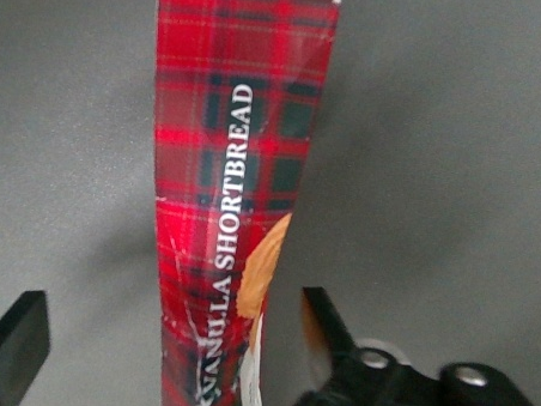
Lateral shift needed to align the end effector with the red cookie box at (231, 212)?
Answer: 0.7 inches to the right.
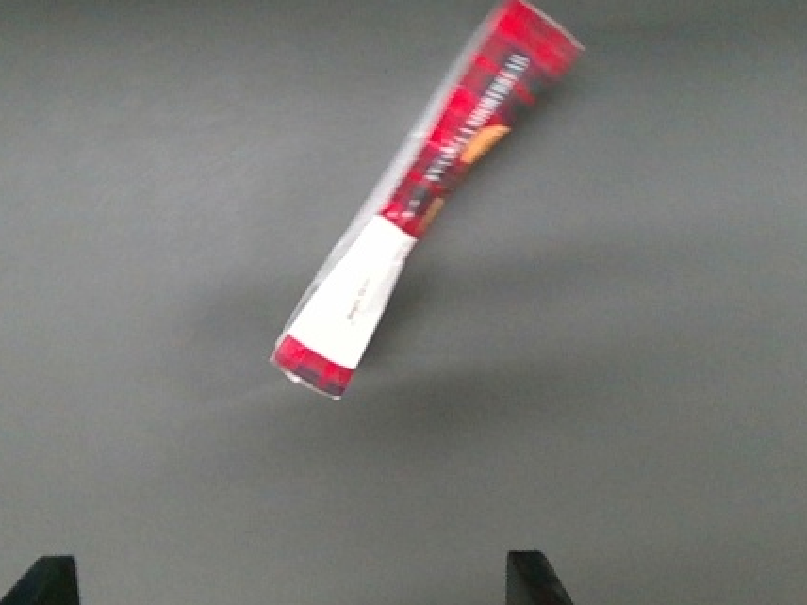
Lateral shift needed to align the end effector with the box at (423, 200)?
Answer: 2.1 inches to the right.
